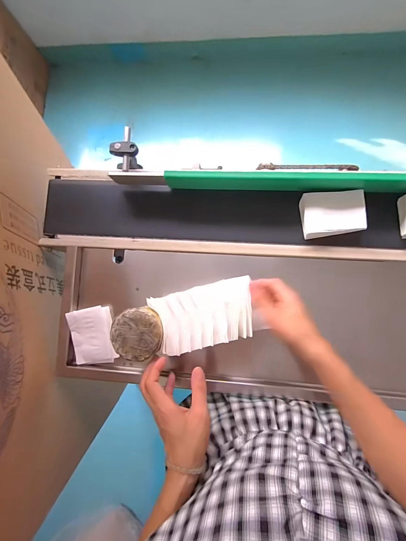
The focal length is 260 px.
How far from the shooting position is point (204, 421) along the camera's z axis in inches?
14.14

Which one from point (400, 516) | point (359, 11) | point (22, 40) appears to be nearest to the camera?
point (400, 516)

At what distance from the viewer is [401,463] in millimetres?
316

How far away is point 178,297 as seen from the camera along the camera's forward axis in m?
0.437

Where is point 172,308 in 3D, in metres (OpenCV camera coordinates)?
(-0.050, 0.063, 0.438)

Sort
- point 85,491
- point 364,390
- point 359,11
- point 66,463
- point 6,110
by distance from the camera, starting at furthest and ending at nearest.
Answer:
point 85,491
point 359,11
point 6,110
point 66,463
point 364,390

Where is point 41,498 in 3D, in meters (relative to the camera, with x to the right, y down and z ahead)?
(-0.239, 0.338, 0.392)

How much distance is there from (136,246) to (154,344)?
21.1 centimetres

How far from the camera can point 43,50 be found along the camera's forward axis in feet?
4.841

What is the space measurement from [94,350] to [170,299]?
0.195 meters

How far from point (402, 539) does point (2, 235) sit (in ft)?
1.921

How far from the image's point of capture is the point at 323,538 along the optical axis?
0.209 m

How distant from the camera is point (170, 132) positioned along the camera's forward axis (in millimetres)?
1848

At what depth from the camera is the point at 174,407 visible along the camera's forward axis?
368mm

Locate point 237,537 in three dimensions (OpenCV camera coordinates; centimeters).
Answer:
(2.8, 21.4, 21.2)

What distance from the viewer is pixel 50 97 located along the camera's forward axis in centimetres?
159.2

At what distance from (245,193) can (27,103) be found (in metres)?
0.586

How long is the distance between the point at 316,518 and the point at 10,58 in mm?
2005

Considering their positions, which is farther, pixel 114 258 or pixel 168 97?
pixel 168 97

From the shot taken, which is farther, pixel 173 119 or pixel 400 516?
pixel 173 119

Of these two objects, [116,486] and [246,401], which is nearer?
[246,401]

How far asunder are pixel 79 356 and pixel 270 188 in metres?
0.494

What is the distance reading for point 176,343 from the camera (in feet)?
1.422
